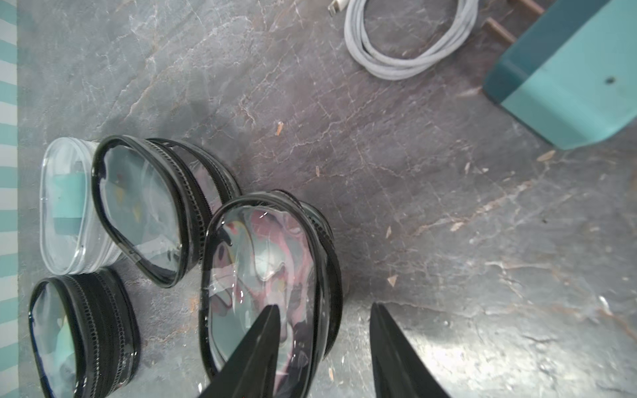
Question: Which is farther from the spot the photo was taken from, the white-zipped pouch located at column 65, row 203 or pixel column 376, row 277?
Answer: The white-zipped pouch located at column 65, row 203.

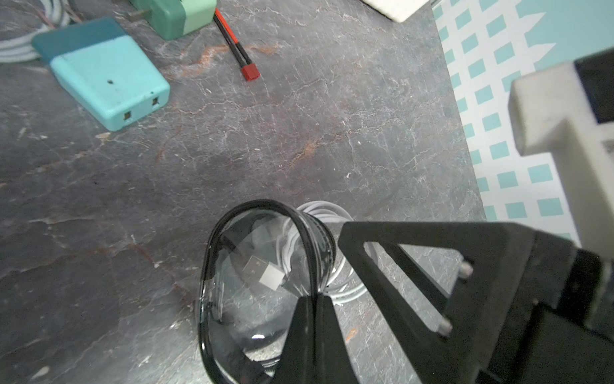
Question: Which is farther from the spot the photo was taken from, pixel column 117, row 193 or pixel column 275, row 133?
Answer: Pixel column 275, row 133.

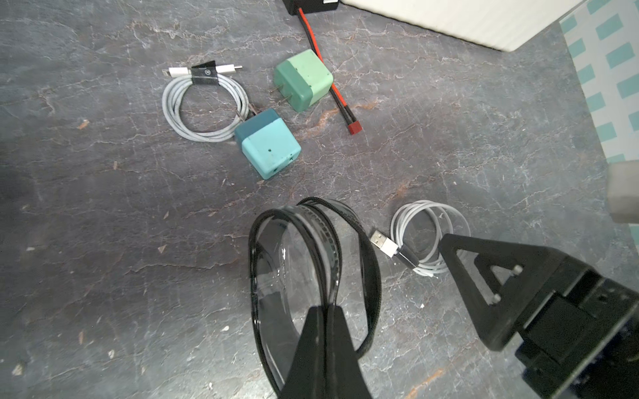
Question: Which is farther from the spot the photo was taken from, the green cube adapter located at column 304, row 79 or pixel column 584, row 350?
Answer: The green cube adapter located at column 304, row 79.

